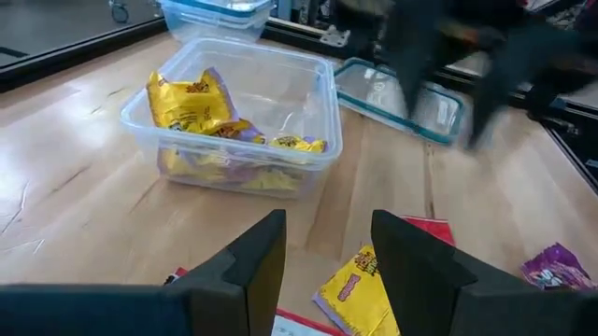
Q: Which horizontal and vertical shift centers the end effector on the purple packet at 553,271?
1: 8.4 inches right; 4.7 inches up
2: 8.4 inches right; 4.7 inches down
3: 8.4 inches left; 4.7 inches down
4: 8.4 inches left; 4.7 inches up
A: 2: 8.4 inches right; 4.7 inches down
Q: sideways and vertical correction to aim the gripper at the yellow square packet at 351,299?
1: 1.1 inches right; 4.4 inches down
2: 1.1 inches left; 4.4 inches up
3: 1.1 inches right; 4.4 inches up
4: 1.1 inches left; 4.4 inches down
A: 1: 1.1 inches right; 4.4 inches down
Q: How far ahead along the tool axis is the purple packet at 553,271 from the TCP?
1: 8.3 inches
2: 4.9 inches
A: 2: 4.9 inches
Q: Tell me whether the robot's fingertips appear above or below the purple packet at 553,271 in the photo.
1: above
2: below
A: 1: above
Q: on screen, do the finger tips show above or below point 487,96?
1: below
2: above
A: 1: below
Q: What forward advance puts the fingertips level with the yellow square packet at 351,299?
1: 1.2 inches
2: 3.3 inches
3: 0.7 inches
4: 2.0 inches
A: 2: 3.3 inches
